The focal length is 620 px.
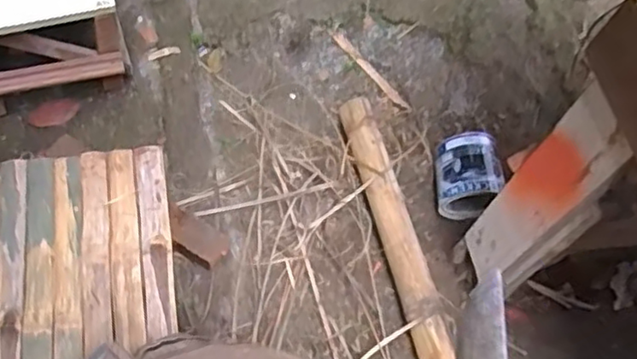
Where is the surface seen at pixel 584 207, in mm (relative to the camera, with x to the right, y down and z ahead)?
(308, 39, 819)

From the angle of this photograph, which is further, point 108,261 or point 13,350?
point 108,261

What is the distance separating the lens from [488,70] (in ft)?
4.789

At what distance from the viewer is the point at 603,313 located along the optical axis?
118.1 centimetres

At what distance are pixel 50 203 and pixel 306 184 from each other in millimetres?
631

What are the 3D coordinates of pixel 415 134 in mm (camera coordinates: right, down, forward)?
(182, -84, 1323)

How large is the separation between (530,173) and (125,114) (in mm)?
753

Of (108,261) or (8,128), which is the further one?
(8,128)

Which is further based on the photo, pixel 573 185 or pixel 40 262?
pixel 573 185

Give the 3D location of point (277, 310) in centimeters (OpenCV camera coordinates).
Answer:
(-7.3, 22.9, 106.3)

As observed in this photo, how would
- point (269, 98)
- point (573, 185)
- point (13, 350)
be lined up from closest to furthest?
point (13, 350), point (573, 185), point (269, 98)

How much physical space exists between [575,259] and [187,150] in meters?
0.740

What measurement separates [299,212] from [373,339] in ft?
0.885

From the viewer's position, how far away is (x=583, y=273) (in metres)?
1.206

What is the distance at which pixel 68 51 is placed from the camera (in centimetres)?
116.6

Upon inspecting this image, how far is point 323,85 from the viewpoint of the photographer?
1.373 metres

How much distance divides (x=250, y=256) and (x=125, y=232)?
50.9 centimetres

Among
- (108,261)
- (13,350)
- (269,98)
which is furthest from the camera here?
(269,98)

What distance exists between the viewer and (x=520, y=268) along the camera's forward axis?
95.0 cm

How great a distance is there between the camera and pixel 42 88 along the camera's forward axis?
3.714ft

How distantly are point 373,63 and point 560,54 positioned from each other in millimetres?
394

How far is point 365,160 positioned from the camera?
120.3 cm

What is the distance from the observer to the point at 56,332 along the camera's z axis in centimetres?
56.0
